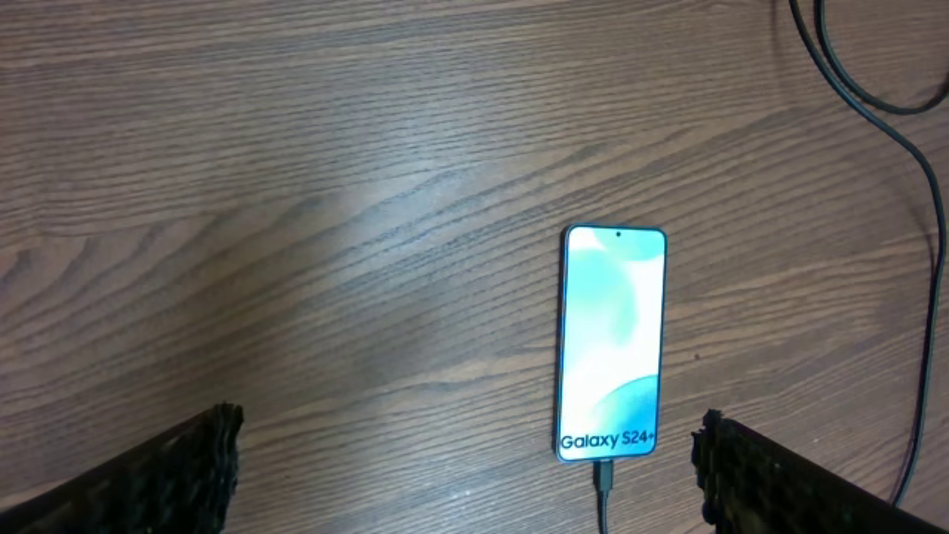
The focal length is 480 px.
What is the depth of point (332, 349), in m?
0.286
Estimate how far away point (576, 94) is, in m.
0.319
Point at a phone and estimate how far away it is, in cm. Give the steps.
Position in the image: (614, 254)
Edges: (604, 459), (616, 227)
Apparent size = √((616 - 604)² + (459 - 227)²) = 232 px
Physical size ≈ 15.7 cm
Distance = focal length × physical size / apparent size = 480 × 15.7 / 232 = 32.5 cm
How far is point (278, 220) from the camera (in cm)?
27.6
